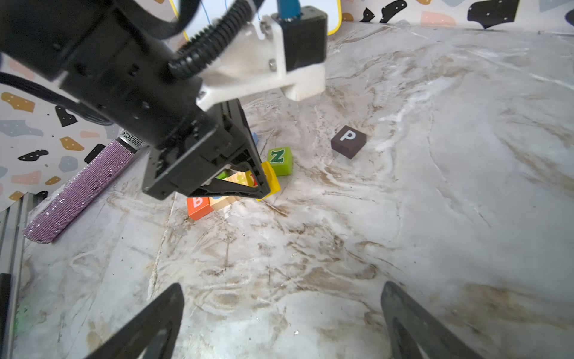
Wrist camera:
- Keeping the block located at (x=349, y=140) where it is, which way must the cube located at (x=198, y=203) be moved to reach it, right or left?
- right
- Relative to the photo, should the block located at (x=349, y=140) be pushed down or up so it arrives at the cube located at (x=198, y=203)?
- down
- Hey, can you tell me if the block located at (x=349, y=140) is wider than 20 millimeters?
- yes
